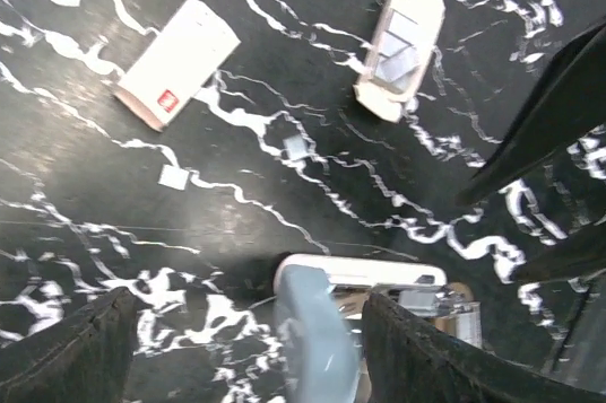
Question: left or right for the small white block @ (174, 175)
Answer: left

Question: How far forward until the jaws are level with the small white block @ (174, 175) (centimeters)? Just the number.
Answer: 9.5

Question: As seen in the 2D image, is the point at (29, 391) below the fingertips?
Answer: yes

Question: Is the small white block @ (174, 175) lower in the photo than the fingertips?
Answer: no

